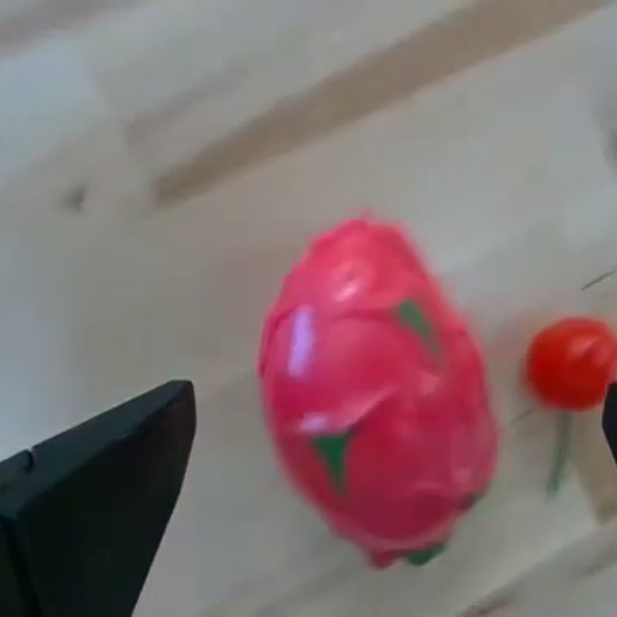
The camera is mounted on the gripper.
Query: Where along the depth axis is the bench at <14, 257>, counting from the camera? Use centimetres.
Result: 12.4
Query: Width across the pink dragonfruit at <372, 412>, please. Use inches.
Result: 1.8
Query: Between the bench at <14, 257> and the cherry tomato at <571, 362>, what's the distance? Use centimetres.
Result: 13.1
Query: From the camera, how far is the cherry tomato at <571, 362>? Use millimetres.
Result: 135
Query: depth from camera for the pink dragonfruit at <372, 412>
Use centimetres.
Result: 9.8
